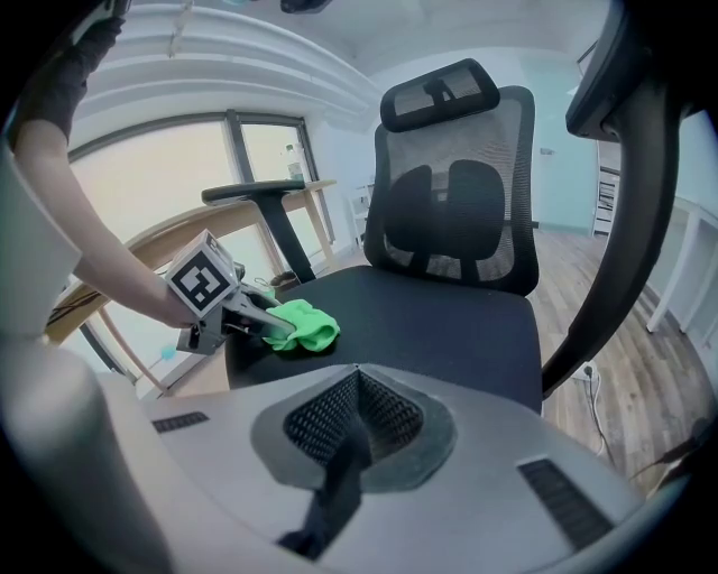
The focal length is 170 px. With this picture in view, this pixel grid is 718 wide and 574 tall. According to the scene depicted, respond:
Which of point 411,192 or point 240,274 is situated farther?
point 411,192

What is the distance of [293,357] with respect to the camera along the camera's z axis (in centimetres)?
23.2

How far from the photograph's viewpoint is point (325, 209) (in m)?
2.186

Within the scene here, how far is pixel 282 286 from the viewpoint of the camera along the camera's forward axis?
1031mm

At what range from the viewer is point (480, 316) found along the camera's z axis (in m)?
0.237

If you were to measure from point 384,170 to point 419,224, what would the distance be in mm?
236

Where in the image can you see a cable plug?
(585, 375)

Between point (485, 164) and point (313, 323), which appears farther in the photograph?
point (485, 164)

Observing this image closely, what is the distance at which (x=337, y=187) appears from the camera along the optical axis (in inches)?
77.07

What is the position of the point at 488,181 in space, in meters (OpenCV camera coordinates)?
(0.292, -0.230, 0.295)

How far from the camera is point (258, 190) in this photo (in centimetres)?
33.3

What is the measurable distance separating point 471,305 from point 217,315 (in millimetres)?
388

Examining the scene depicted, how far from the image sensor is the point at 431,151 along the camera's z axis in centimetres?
38.7

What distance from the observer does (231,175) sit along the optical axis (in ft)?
3.930

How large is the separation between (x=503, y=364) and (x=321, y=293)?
1.200 feet

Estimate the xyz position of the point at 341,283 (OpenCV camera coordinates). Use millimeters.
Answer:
(-48, 2, 439)

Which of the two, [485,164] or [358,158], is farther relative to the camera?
[358,158]

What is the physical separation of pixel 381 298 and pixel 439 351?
172mm
